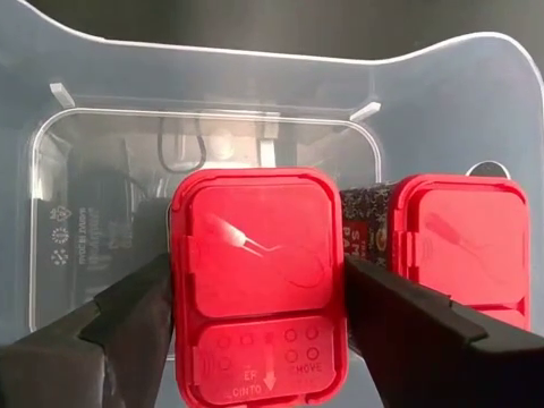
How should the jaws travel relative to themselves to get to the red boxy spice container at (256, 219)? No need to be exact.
Left by 0 cm, up by 2 cm, back by 1 cm.

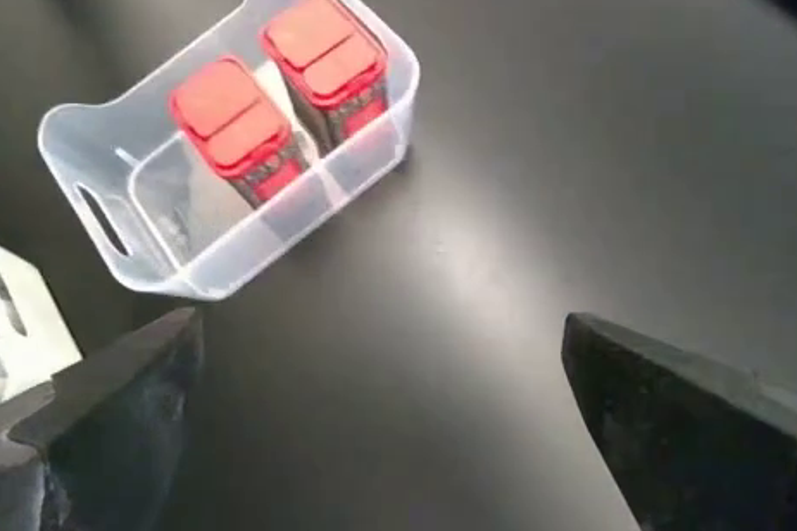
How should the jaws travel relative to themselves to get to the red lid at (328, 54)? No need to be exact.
Left by 1 cm, up by 4 cm, forward by 21 cm.

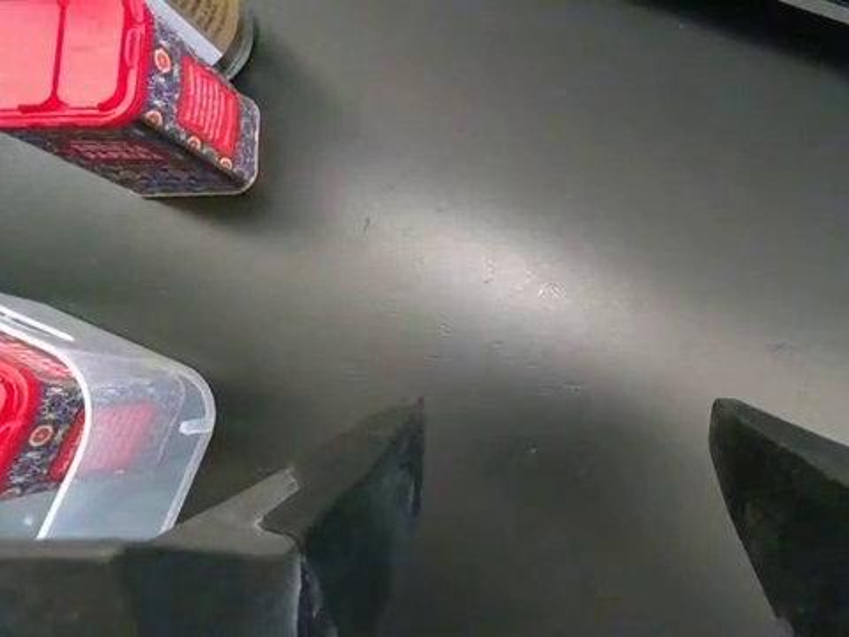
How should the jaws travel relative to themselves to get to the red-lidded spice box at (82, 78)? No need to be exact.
Left by 16 cm, up by 7 cm, forward by 11 cm.

